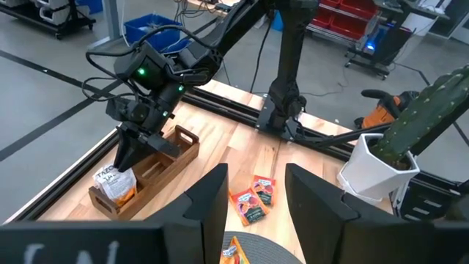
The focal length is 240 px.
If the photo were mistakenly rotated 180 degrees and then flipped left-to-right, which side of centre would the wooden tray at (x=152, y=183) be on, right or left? left
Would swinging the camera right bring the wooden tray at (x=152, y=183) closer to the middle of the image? no
